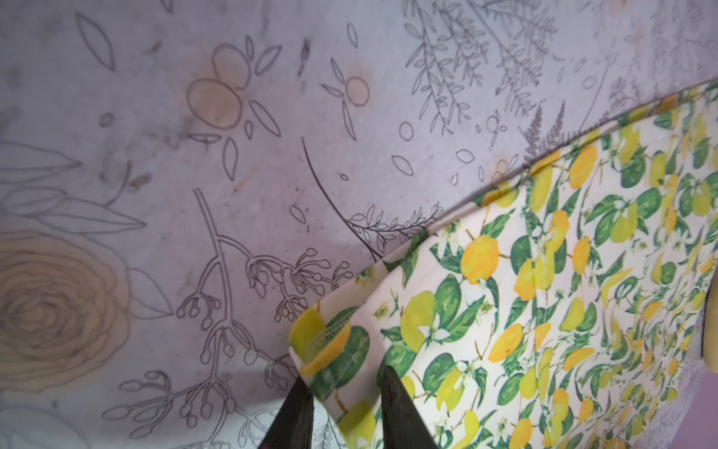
Q1. Tell me which of the lemon skirt seen at column 544, row 311 and the surface at column 196, row 425 is more distant from the lens.
A1. lemon skirt seen at column 544, row 311

Q2. The surface at column 534, row 428 to the lemon skirt seen at column 544, row 311, how far (inches)? Just the number.
A2. 3.6

Q3. What depth does the camera see the surface at column 636, row 155 at (inches)? Just the number.
A3. 6.3

Q4. What's the camera depth reading for the surface at column 125, row 378 (inches)? Just the number.
A4. 2.8

Q5. Tell me how far into the scene the surface at column 557, row 210 sits, measured from the camera. Use inches. Just the number.
A5. 5.4

